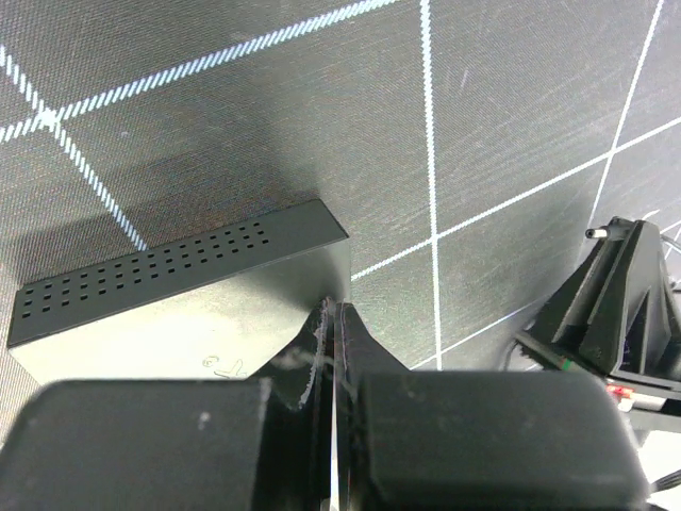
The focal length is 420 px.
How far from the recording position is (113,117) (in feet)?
0.331

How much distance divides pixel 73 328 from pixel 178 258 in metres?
0.033

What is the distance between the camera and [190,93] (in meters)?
0.105

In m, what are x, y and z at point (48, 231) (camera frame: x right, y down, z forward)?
(-0.079, -0.007, 0.111)

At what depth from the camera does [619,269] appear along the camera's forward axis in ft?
0.712

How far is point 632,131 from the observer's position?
19.0cm

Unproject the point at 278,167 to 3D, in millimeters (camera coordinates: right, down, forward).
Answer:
(-19, -28, 128)

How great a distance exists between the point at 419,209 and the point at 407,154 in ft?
0.089

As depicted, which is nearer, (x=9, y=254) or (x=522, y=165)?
(x=9, y=254)

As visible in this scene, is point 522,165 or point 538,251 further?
point 538,251

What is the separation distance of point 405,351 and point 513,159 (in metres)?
0.118

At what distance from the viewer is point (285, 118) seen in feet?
0.391

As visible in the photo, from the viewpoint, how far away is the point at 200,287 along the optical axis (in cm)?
11.9

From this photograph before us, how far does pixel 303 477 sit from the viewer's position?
0.058 meters

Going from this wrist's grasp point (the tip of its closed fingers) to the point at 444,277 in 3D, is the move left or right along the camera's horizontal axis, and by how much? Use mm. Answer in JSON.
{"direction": "right", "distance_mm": 53}

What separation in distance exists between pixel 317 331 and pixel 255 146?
56 millimetres

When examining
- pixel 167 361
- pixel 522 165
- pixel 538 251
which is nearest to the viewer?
pixel 167 361

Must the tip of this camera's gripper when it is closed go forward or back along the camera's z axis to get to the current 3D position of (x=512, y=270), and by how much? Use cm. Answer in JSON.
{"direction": "forward", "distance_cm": 7.5}

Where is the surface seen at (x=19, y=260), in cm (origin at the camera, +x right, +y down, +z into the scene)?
(-8.8, 0.1, 11.3)

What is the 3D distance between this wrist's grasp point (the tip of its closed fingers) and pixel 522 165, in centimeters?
10.1

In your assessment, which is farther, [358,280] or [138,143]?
[358,280]

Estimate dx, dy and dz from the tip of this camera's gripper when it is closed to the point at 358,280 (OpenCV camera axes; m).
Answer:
(0.010, -0.009, 0.028)

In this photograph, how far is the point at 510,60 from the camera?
0.138 m

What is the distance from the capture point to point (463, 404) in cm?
3.2

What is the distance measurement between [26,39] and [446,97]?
0.112 meters

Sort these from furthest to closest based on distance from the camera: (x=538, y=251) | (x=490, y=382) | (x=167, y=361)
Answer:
(x=538, y=251)
(x=167, y=361)
(x=490, y=382)

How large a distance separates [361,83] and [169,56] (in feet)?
0.172
